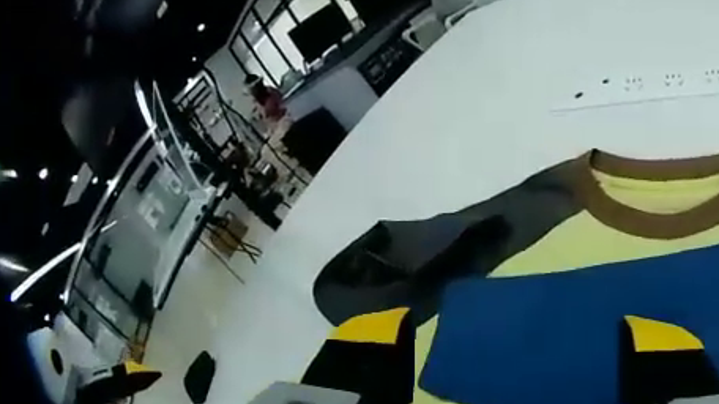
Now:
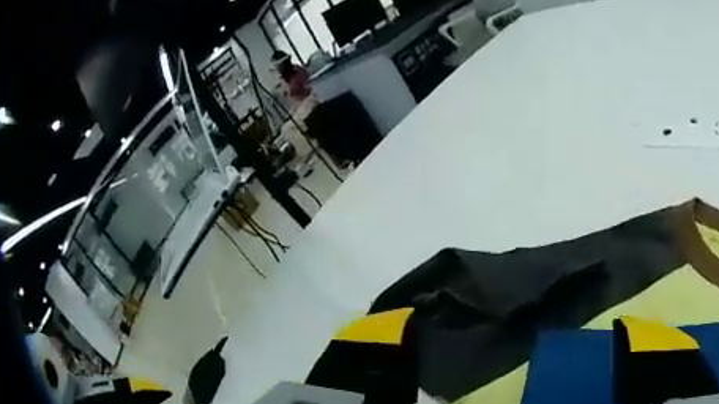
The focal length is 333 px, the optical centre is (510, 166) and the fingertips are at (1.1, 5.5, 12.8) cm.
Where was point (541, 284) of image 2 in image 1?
[446, 241]
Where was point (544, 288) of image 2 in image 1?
[448, 244]
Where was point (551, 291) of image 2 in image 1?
[453, 246]
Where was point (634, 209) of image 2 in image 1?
[540, 167]
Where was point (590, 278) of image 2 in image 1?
[493, 232]
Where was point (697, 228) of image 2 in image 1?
[595, 175]
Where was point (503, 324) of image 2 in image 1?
[413, 280]
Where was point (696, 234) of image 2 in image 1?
[593, 181]
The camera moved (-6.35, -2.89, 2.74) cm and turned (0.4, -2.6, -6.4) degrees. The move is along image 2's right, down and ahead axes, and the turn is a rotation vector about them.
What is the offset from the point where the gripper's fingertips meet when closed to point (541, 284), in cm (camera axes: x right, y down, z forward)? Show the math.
In image 1: (446, 241)
Lens distortion: small
Without the rotation = (446, 241) rotated by (-0.4, 2.6, 6.4) degrees = (453, 236)
Disparity in x = 453 - 541 = -88 px
Pixels from centre = 453 - 510 = -57 px
Depth = (focal length * move right - pixels from centre * move ahead) / disparity = (333 * (-6.35) - (-57) * 2.74) / (-88) = (-2114.55 - (-156.18)) / (-88) = -1958.37 / (-88) = 22.3 cm
Right of the camera: about 2.2 cm
Down from the camera: about 8.3 cm
From the fingertips = (right, down, depth) - fingertips = (2.2, 8.3, 22.3) - (1.1, 5.5, 12.8) = (1.1, 2.8, 9.5) cm
Between the fingers? no
